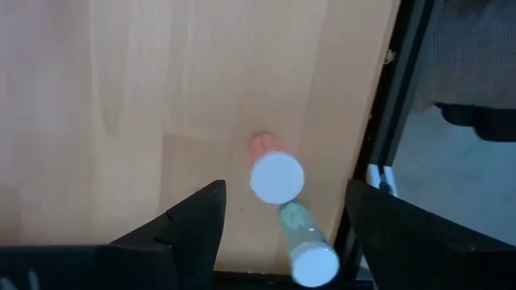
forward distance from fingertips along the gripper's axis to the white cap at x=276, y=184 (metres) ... 0.016
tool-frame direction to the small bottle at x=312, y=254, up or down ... down
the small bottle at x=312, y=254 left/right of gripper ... right
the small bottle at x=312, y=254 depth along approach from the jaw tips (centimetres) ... 1.8
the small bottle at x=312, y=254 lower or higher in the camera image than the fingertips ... lower
